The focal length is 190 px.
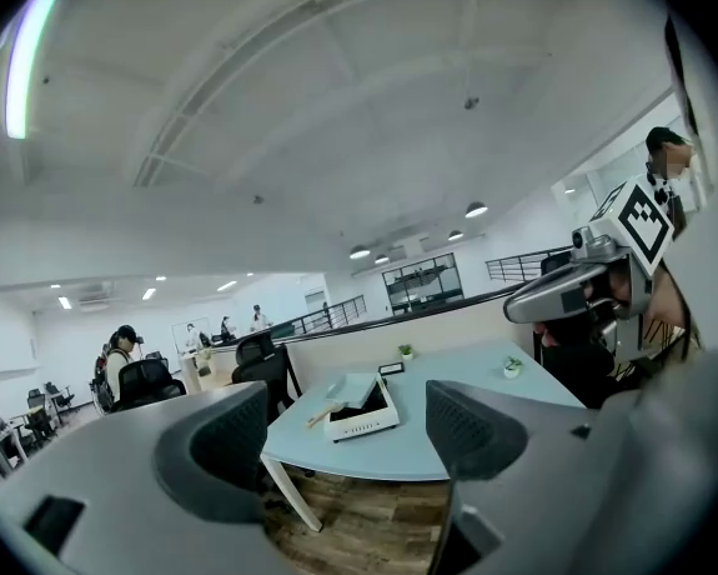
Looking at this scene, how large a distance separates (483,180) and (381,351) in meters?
5.137

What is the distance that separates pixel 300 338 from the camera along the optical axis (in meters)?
1.463

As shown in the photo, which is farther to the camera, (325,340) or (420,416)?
(325,340)

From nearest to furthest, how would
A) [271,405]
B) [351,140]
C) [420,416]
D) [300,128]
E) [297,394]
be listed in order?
[420,416] → [271,405] → [297,394] → [300,128] → [351,140]

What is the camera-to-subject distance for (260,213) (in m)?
3.459

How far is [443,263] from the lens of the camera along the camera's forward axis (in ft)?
23.969

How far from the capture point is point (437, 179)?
12.689 feet

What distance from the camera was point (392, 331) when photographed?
1208mm

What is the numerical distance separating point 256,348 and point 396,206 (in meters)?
4.891

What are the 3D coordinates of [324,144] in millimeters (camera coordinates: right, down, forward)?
(-517, -2221, 2488)

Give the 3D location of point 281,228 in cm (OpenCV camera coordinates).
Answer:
(-176.6, -137.5, 402.2)

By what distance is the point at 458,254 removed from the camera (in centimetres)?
724.0

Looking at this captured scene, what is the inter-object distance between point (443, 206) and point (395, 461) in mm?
6110

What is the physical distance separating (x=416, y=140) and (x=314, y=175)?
6.285 ft

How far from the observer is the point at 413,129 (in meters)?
2.458

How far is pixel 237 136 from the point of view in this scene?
1.814 meters

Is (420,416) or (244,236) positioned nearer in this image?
(420,416)

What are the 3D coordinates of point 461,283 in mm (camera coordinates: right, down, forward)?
(4141, -187, 7152)

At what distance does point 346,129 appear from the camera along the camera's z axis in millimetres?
2297

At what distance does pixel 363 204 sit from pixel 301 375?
13.836 feet

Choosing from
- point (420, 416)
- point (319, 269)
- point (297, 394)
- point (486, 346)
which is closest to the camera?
point (420, 416)

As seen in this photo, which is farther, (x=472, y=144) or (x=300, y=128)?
(x=472, y=144)

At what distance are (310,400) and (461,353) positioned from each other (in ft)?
2.956
